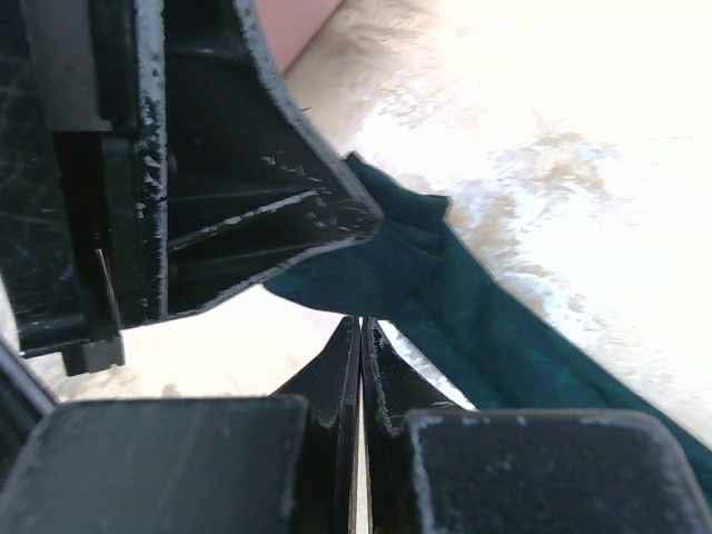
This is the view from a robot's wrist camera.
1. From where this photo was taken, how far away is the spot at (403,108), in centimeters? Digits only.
23.0
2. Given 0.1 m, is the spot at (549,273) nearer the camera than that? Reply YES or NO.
NO
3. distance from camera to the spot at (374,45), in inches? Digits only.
9.3
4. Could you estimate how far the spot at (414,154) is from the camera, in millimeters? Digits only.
228
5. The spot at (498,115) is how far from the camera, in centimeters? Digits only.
21.2
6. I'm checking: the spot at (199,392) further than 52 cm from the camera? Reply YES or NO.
NO
